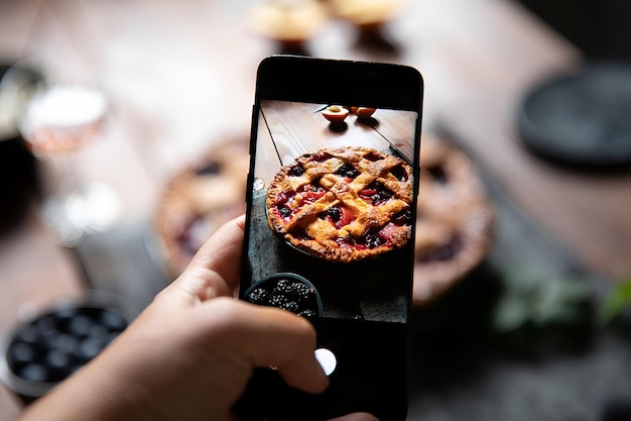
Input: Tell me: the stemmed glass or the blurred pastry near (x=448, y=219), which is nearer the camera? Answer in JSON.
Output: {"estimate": "blurred pastry"}
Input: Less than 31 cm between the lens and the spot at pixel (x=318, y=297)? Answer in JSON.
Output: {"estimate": false}
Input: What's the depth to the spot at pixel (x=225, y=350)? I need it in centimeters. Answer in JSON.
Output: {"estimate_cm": 44.1}
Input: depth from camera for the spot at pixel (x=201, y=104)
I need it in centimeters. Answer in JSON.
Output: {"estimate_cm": 106.0}
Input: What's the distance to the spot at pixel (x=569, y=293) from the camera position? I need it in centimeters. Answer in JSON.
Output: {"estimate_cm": 79.6}
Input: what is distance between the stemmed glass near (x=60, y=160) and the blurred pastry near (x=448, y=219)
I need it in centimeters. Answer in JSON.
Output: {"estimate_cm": 35.3}
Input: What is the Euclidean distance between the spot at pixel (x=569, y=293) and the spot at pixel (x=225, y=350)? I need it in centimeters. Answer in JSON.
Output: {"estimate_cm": 41.9}
